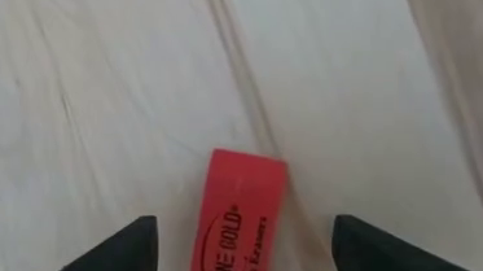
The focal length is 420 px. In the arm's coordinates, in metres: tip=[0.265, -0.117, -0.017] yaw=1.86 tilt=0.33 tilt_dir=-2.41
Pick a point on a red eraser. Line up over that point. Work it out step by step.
Red eraser: at (233, 248)
Where the gripper would land: (249, 236)
Offset right in the picture ≈ -0.003 m
Offset up in the picture ≈ -0.001 m
Picture right, in the arm's axes = (cos(yaw), sin(yaw)) = (cos(1.86), sin(1.86)) = (-0.285, 0.958)
Picture up, in the arm's axes = (-sin(yaw), cos(yaw)) = (-0.958, -0.285)
Move = offset right × picture right + offset up × picture up = -0.003 × (-0.285, 0.958) + (-0.001) × (-0.958, -0.285) = (0.002, -0.003) m
Target = tip + move = (0.265, -0.117) + (0.002, -0.003) = (0.267, -0.120) m
Distance to move = √(0.002² + (-0.003)²) = 0.004 m
Lined up to begin with (within 0.02 m)? 0.004 < 0.02, so yes
